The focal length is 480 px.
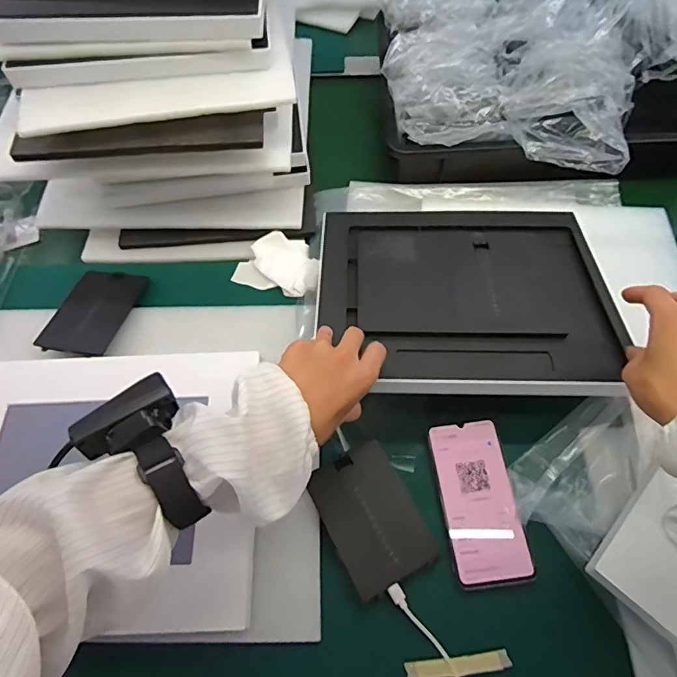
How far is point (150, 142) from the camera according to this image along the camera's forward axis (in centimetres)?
47.1

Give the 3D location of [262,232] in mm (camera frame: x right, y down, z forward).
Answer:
(-94, -132, 596)

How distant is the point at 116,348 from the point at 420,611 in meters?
0.394

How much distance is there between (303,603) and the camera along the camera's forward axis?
41.6 cm

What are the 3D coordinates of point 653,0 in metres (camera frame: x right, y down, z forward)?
(0.383, -0.411, 0.588)

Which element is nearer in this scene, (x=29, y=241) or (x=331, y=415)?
(x=331, y=415)

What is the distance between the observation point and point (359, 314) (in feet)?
1.573

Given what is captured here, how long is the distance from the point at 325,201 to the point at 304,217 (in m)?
0.056

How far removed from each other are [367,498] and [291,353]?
0.536 ft

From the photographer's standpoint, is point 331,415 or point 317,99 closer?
point 331,415

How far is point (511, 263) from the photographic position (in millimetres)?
518

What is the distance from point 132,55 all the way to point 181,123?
0.074 metres

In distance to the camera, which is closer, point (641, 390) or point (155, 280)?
point (641, 390)

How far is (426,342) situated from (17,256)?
52.3 cm

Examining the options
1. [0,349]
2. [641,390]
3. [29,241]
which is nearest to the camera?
[641,390]

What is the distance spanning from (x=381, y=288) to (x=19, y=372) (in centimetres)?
38.8

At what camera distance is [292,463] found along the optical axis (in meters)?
0.327

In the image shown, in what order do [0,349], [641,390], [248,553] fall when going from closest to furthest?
[641,390], [248,553], [0,349]

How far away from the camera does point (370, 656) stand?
15.71 inches

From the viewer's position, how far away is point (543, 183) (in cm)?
62.4

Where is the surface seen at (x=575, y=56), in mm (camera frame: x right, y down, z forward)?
(281, -334, 573)

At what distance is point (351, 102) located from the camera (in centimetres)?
74.5

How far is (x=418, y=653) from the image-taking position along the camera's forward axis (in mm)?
400
